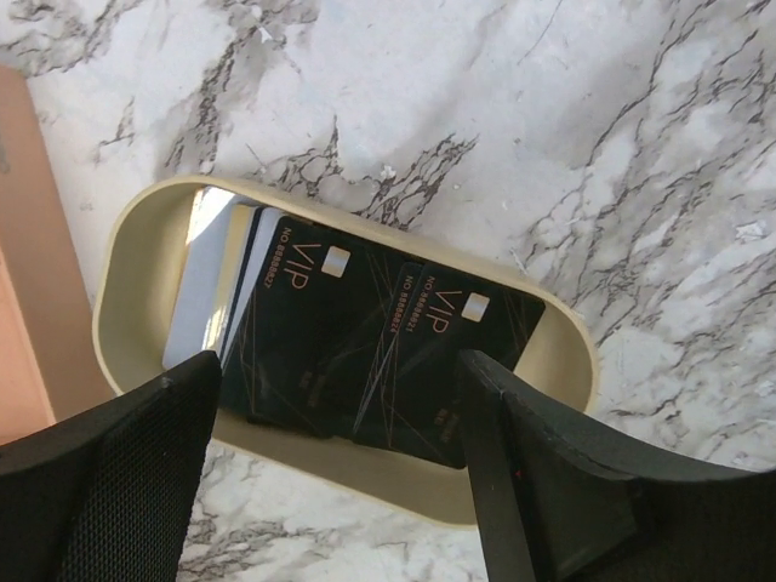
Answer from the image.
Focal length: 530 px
- Swiping the black VIP card at column 466, row 314 toward the gripper: left or right, from the camera's view?
= left
- Which way would a fan aimed from the dark VIP card at column 324, row 285 at the black VIP card at column 466, row 314 push the air, right or left as seen by the camera?
= right
